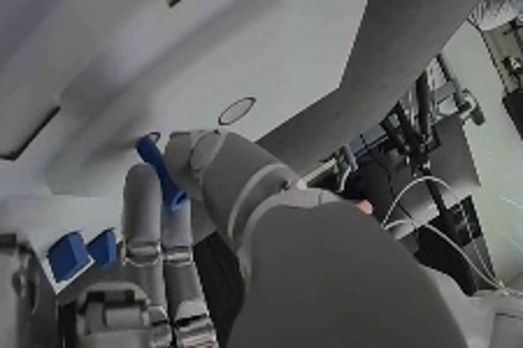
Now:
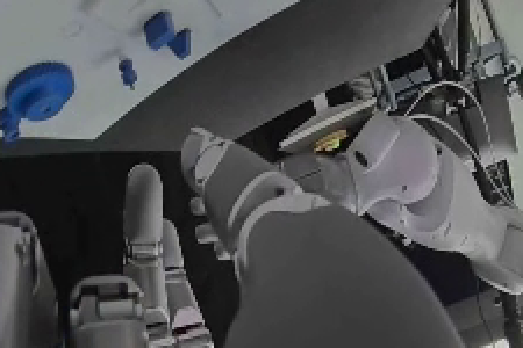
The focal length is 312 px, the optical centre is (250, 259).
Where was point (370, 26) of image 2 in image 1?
[331, 129]
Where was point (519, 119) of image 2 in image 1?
[476, 146]
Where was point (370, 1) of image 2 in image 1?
[331, 111]
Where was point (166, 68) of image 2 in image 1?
hidden
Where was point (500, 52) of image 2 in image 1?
[454, 92]
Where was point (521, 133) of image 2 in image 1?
[480, 159]
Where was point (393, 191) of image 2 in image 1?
hidden
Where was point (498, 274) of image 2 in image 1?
out of view
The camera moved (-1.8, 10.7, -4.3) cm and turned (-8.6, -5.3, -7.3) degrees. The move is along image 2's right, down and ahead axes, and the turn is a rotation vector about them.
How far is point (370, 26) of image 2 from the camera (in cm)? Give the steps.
Match in image 1: (331, 129)
Lens distortion: too large to triangulate
Estimated depth ≈ 42.0 cm
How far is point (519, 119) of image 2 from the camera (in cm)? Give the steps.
Match in image 1: (476, 146)
Lens distortion: too large to triangulate
Estimated depth ≈ 200.5 cm
